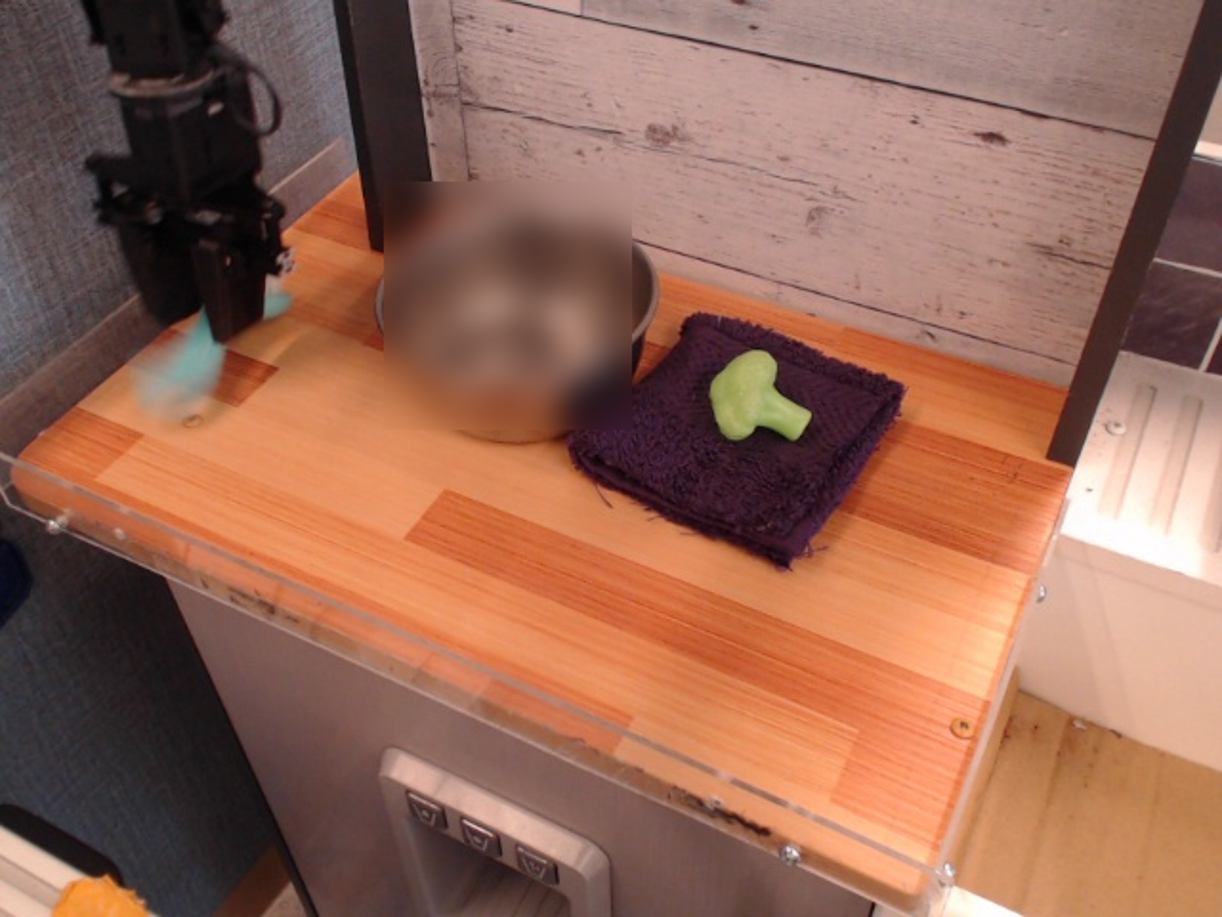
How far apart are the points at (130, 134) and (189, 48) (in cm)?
4.4
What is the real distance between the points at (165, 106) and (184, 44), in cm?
2.4
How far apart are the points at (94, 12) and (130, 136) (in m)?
0.047
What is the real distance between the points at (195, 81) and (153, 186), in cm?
5.0
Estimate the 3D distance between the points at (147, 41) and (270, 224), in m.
0.078
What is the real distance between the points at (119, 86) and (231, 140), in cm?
5.0
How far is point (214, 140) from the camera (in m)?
0.467
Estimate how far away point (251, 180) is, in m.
0.480
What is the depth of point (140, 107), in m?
0.448
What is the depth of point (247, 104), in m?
0.477
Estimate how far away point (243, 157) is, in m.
0.484
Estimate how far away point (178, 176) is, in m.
0.458
